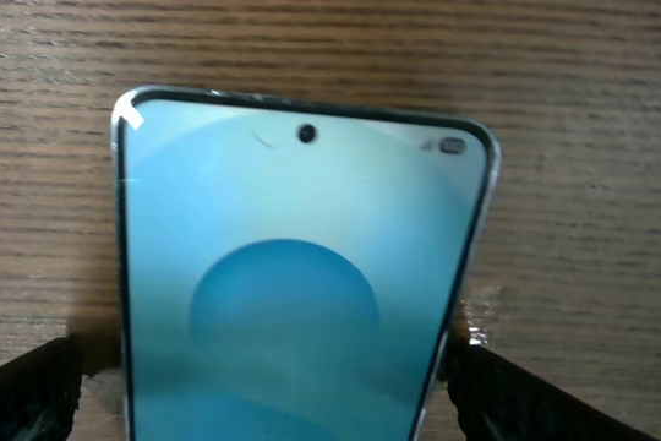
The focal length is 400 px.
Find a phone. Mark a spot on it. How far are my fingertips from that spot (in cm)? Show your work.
Where the fingertips would meet: at (268, 362), depth ≈ 9.5 cm
Phone: at (302, 206), depth ≈ 7.6 cm
Ahead = object depth - fingertip depth = 7.6 - 9.5 = -1.9 cm
Right of the fingertips ≈ 0.7 cm
Down from the fingertips ≈ -3.7 cm
Straight-line distance = √(ahead² + right² + down²) = √((-1.9)² + 0.7² + (-3.7)²) = 4.2 cm
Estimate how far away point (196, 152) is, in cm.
7.3
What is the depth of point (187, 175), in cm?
7.4
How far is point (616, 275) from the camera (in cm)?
9.1
